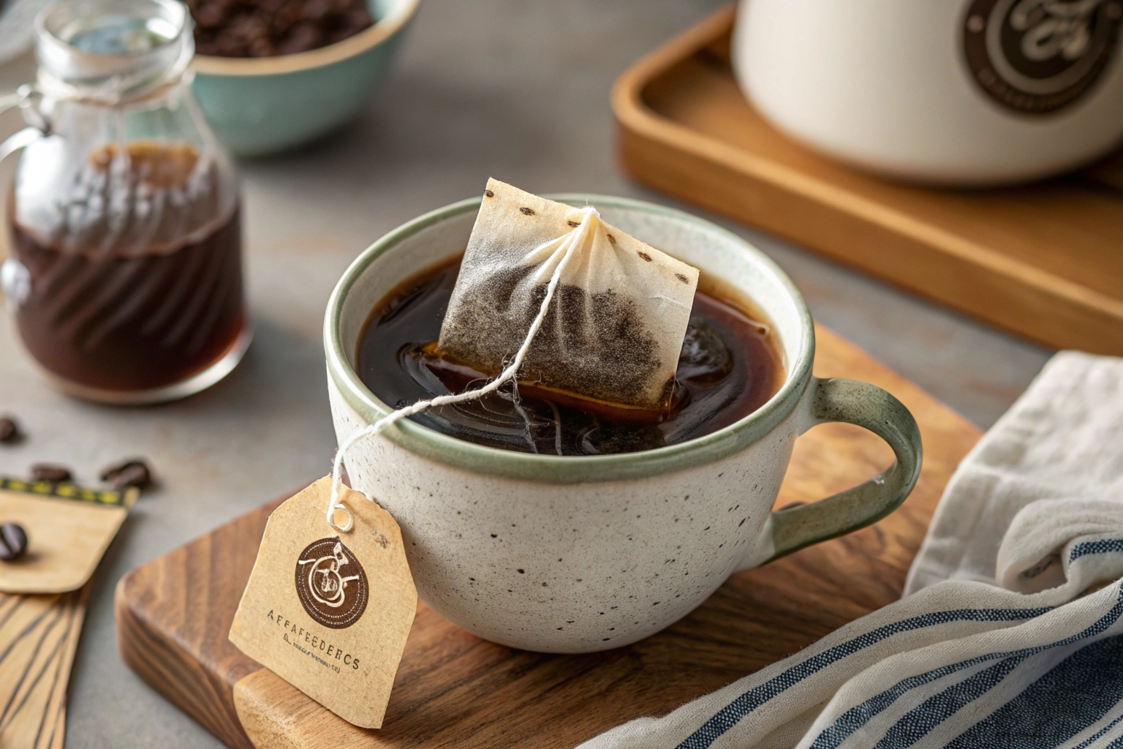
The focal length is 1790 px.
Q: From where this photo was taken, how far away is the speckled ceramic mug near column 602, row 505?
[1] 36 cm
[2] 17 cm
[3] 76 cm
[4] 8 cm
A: 1
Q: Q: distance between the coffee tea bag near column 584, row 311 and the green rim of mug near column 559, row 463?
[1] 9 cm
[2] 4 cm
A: 2
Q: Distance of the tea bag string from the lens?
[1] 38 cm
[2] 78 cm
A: 1
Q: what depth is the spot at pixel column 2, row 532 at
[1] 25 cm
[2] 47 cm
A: 2
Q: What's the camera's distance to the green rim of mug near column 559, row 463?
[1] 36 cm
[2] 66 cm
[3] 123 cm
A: 1
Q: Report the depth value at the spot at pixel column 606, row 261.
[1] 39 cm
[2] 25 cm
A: 1
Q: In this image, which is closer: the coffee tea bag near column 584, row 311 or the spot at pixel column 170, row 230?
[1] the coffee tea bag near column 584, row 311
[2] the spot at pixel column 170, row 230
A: 1
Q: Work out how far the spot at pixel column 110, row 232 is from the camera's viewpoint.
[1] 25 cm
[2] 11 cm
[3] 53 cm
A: 3
